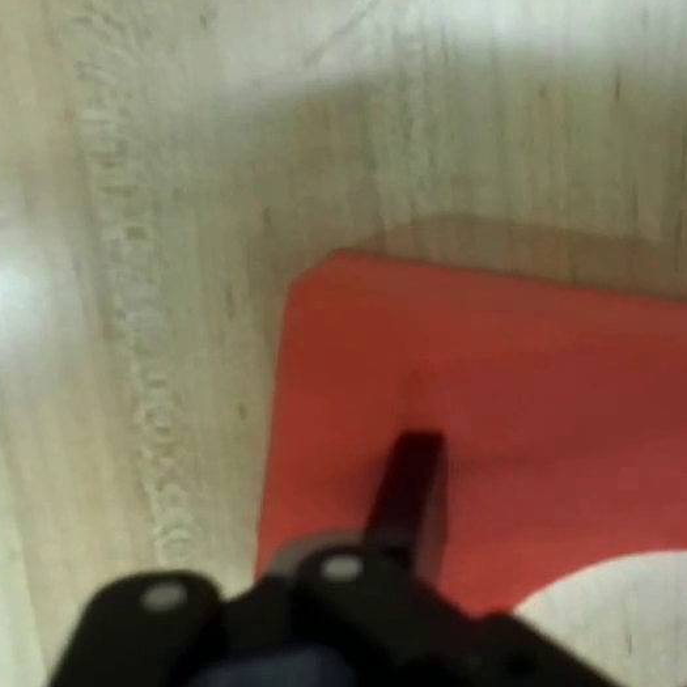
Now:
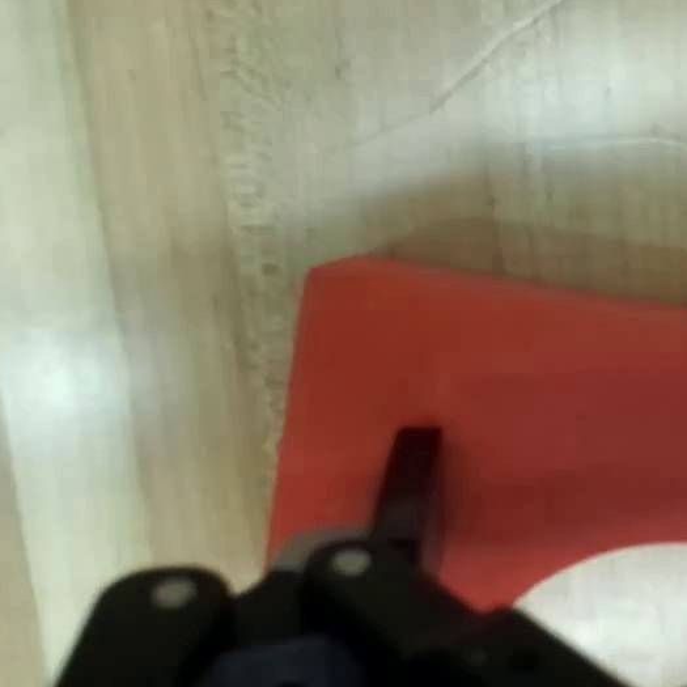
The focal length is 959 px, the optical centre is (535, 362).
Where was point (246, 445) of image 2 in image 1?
[116, 417]
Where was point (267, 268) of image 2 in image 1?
[132, 233]
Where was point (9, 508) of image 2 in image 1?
out of view
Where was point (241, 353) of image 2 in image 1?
[107, 322]
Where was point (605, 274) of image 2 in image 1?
[491, 244]
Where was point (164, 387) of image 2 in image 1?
[24, 357]
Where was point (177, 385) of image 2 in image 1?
[38, 354]
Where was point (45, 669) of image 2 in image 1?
out of view
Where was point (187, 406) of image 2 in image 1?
[51, 376]
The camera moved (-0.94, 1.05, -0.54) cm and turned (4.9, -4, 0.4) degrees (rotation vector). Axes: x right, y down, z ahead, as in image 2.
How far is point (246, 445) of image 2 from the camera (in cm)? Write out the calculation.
In image 1: (116, 417)
Lens distortion: small
Without the rotation = (116, 417) rotated by (-4.9, 4, -0.4) degrees = (191, 500)
Disparity in x = 191 − 246 = -55 px
Pixels from centre = 191 − 535 = -344 px
Depth = (focal length × move right − pixels from centre × move ahead) / disparity = (959 × (-0.94) − (-344) × (-0.54)) / (-55) = (-901.46 − 185.76) / (-55) = -1087.22 / (-55) = 19.8 cm
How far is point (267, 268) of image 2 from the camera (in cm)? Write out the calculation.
In image 1: (132, 233)
Lens distortion: small
Without the rotation = (132, 233) rotated by (-4.9, 4, -0.4) degrees = (211, 321)
Disparity in x = 211 − 267 = -56 px
Pixels from centre = 211 − 535 = -324 px
Depth = (focal length × move right − pixels from centre × move ahead) / disparity = (959 × (-0.94) − (-324) × (-0.54)) / (-56) = (-901.46 − 174.96) / (-56) = -1076.42 / (-56) = 19.2 cm
